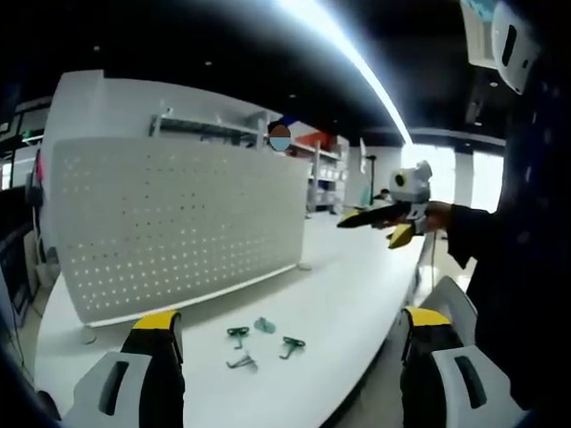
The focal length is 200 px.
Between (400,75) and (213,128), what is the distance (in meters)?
2.96

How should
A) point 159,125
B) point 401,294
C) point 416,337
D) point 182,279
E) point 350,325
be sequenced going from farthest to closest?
1. point 159,125
2. point 401,294
3. point 182,279
4. point 350,325
5. point 416,337

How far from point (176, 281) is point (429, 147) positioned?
589.8 centimetres

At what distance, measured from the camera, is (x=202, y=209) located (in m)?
0.41

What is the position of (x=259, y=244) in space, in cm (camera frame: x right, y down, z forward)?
(-7.3, 8.6, 54.6)

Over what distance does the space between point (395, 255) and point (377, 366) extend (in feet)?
2.24

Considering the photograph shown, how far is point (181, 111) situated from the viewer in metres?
2.29

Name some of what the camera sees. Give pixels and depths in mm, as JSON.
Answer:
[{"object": "white desk", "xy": [351, 282], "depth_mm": 561}, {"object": "white pegboard", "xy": [175, 217], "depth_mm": 358}]

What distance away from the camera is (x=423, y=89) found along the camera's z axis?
2263 mm

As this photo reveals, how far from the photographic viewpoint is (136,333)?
0.06 metres

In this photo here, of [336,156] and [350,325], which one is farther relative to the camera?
[336,156]

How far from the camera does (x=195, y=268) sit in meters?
0.41

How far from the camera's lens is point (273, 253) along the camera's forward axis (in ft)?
1.95

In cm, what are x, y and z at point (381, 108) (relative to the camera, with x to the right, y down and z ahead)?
(198.3, -223.9, 334.7)

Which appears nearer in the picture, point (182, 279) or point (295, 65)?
point (182, 279)

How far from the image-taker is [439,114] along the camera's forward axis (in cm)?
291.7

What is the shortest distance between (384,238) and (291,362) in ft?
3.54

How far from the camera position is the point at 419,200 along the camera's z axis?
11.13 inches
